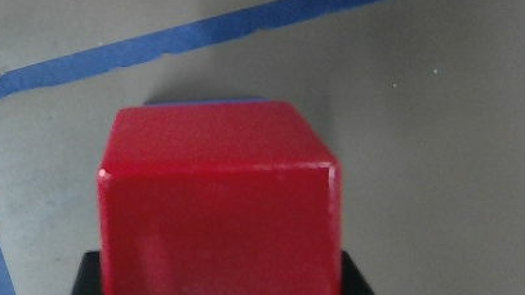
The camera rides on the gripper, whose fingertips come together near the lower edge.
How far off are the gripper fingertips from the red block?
About 51mm
